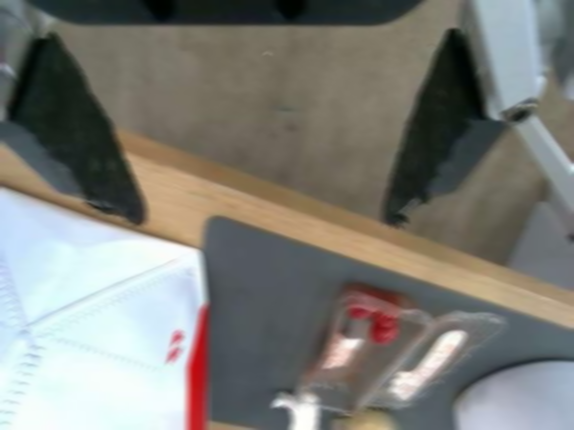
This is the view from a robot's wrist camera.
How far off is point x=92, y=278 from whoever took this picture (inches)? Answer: Roughly 9.7 inches.
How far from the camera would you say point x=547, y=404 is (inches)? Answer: Roughly 13.6 inches.
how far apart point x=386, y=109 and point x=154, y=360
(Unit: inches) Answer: Roughly 38.6 inches.
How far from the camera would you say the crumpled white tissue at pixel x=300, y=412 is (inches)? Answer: Roughly 17.4 inches.
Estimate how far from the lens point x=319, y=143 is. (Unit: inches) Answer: Roughly 43.7 inches.
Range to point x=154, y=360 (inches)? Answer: Roughly 9.5 inches.
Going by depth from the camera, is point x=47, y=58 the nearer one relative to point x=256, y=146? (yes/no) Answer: Yes.
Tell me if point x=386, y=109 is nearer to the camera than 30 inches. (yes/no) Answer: No.
